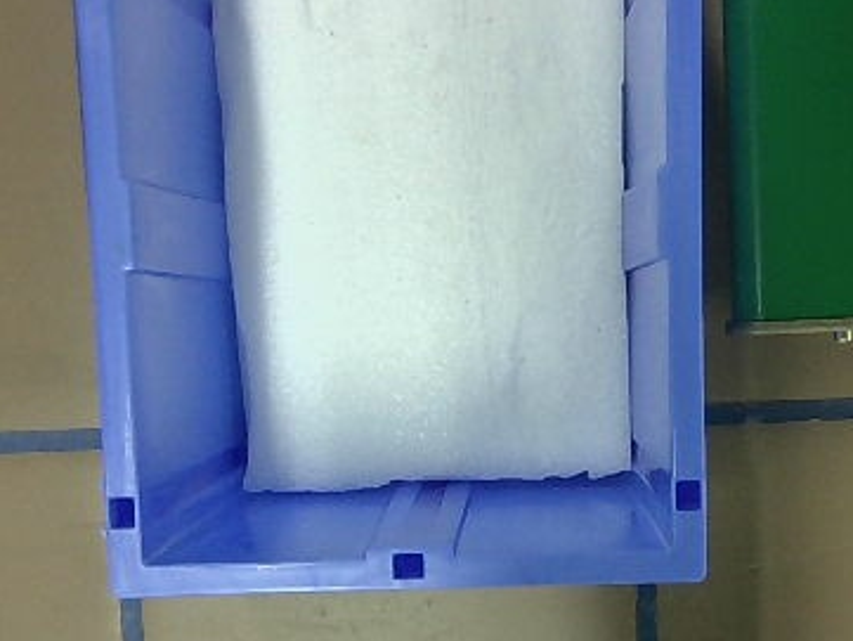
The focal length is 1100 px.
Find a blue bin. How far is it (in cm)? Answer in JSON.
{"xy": [187, 535], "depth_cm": 40.3}
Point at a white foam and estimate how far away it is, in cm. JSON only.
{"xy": [419, 22], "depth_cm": 45.9}
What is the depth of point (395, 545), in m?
0.378
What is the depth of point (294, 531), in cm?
41.3
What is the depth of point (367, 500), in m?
0.455
